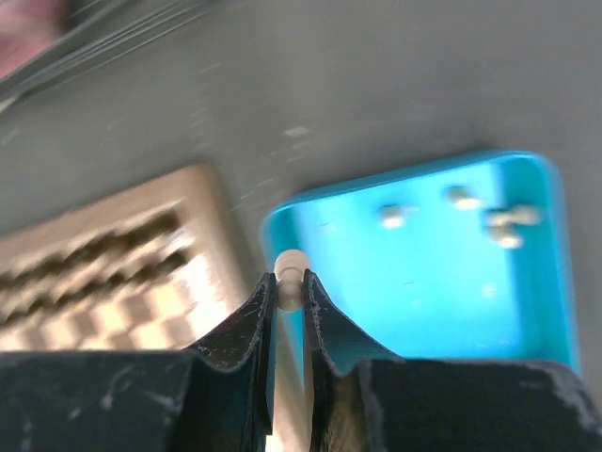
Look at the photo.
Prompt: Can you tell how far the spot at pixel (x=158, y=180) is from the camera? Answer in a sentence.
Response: Relative to the camera, the spot at pixel (x=158, y=180) sits at a depth of 300 mm.

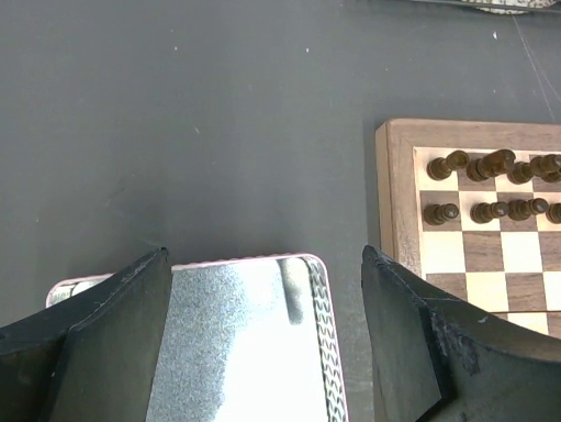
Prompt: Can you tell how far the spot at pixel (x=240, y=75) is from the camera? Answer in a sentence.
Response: Relative to the camera, the spot at pixel (x=240, y=75) sits at a depth of 334 mm.

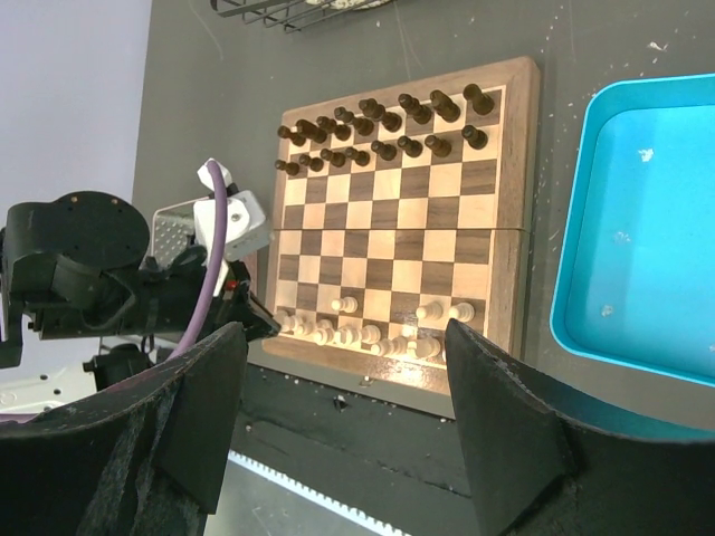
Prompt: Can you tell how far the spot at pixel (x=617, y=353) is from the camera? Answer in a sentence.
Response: Relative to the camera, the spot at pixel (x=617, y=353) sits at a depth of 321 mm.

